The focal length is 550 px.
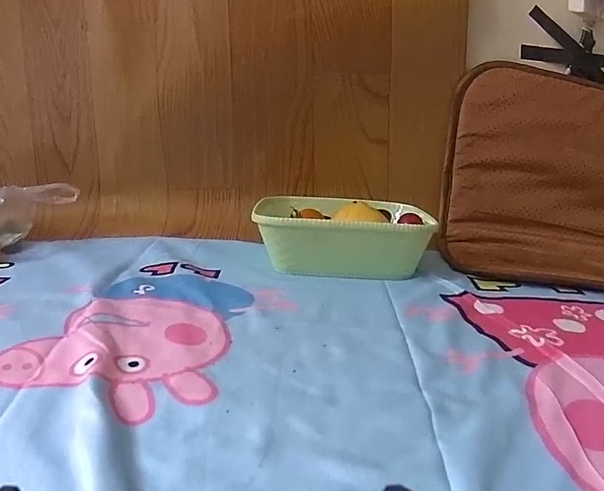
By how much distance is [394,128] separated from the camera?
64.4 centimetres

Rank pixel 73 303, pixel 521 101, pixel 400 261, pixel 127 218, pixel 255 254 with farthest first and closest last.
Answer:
pixel 127 218
pixel 521 101
pixel 255 254
pixel 400 261
pixel 73 303

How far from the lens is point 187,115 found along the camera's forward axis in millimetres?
636

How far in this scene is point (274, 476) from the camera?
23.2cm

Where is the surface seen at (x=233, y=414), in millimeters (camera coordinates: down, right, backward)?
(87, -35, -275)

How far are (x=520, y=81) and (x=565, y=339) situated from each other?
0.348 m

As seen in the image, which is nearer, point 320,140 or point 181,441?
point 181,441

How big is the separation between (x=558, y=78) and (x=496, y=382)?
17.63 inches

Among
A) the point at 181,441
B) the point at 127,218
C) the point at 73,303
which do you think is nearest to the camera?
the point at 181,441

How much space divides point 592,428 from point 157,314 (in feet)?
1.010

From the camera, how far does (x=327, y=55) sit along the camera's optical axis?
1.990ft

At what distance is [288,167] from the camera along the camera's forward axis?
661 mm

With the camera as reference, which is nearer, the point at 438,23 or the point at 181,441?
the point at 181,441

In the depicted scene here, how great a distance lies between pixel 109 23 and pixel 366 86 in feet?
1.012

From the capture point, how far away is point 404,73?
615 millimetres

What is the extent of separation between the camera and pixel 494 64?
0.607 m

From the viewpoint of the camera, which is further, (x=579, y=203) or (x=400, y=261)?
(x=579, y=203)

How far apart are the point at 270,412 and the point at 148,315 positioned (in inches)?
6.08

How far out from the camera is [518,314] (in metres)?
0.429

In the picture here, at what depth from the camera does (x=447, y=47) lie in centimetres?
60.0

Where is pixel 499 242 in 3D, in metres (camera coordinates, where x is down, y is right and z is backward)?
(-0.012, 0.236, -0.636)

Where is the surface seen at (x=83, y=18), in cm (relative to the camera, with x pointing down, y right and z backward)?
(-28.9, -24.9, -59.9)

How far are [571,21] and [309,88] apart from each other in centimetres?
34.7
